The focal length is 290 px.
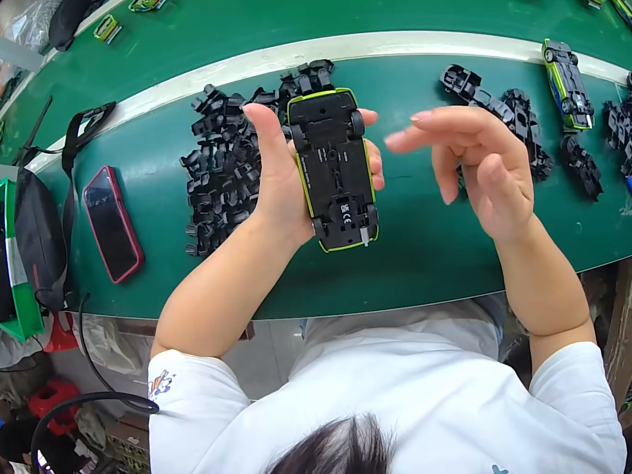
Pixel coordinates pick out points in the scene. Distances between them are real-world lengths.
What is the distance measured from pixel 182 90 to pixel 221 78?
0.063 meters

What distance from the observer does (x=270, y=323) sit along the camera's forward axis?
3.584ft

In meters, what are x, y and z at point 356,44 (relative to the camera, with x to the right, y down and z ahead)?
(0.044, -0.234, 0.290)

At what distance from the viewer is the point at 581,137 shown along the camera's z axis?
0.804 ft

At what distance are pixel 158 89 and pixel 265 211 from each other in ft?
0.979

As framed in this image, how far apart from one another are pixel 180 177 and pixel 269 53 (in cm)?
19.2

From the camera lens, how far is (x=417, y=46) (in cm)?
27.9

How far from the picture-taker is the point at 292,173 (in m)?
0.204

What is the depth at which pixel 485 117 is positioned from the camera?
13.7 cm

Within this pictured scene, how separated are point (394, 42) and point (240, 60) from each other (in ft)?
0.641

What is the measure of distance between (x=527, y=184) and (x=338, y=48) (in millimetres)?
269

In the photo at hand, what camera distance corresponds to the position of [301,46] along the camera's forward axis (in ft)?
0.990

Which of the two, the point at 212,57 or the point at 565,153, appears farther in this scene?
the point at 212,57

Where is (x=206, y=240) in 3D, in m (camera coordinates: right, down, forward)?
(-0.133, 0.005, 0.330)

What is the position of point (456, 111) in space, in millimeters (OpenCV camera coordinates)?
(80, -73, 141)

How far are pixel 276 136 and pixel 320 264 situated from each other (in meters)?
0.164

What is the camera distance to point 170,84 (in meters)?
0.332

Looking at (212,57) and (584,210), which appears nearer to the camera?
(584,210)

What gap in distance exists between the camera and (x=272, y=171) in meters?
0.200

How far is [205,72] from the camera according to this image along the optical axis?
321 millimetres
